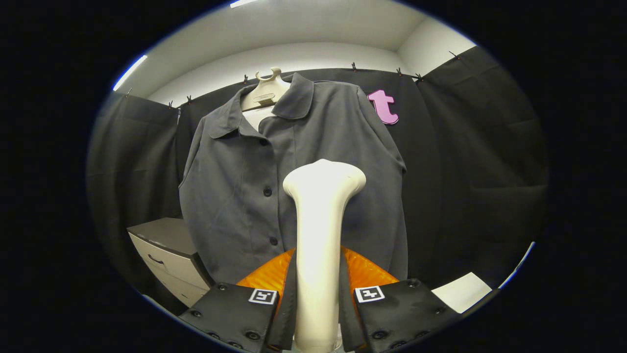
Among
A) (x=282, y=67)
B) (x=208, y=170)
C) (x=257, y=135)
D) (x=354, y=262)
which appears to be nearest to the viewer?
(x=354, y=262)

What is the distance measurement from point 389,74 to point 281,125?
116.1 cm

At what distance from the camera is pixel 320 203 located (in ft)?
0.417

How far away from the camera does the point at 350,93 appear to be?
0.268m

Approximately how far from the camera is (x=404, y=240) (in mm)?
260

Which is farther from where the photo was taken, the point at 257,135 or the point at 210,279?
the point at 210,279

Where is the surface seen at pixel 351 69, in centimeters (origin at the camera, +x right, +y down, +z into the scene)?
(25.0, -93.9, 85.9)

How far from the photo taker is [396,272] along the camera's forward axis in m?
0.264

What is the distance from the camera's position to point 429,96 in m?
0.769

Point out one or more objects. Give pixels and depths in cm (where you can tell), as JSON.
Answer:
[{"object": "grey drawer cabinet", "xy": [167, 255]}, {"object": "dark grey button-up shirt", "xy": [234, 196], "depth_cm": 26.4}, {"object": "white garment steamer", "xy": [321, 215], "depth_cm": 12.2}, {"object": "cream hanger", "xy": [265, 93]}]

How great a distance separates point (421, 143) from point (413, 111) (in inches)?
10.15

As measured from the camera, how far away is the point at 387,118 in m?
0.819

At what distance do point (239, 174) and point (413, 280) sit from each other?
0.962 feet

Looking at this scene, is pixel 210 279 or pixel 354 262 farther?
pixel 210 279

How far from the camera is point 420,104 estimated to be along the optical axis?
2.618 feet

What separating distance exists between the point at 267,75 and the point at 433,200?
1.540m

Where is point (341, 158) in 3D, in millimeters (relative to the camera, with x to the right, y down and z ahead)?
(38, -46, 252)

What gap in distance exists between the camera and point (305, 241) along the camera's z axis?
11.4cm
